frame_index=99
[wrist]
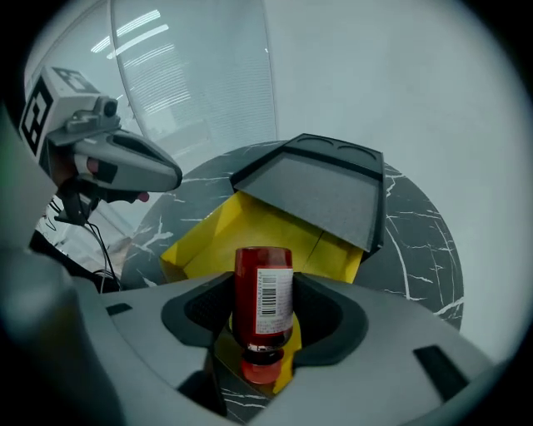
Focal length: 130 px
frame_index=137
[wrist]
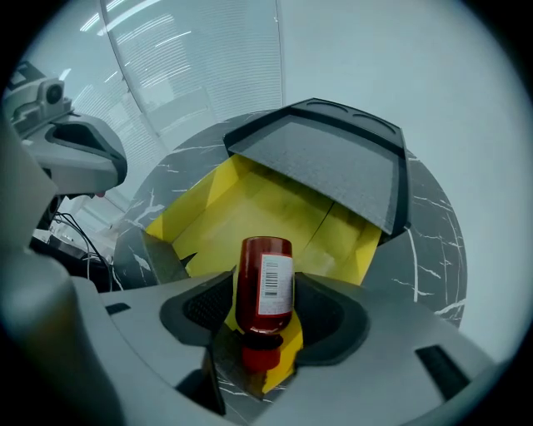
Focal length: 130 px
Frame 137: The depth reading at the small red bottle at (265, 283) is 0.077 m.
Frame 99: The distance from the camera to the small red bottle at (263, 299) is 0.070 m.
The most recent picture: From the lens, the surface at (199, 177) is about 0.235 m away.
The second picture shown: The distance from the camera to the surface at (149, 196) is 0.231 m.
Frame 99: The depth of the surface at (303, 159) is 0.239 m.
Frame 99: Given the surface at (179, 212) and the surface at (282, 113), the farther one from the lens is the surface at (282, 113).
